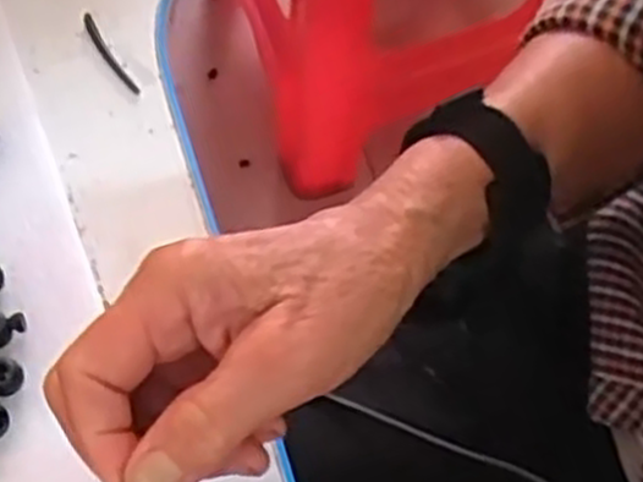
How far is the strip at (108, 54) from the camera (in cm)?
46.5
